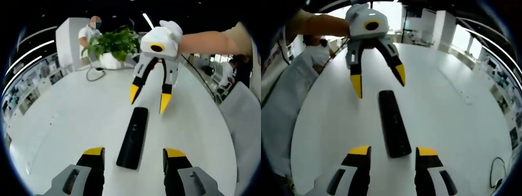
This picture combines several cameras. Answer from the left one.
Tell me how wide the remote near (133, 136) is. I'd say 39mm.
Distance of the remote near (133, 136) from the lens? 166mm from the camera.
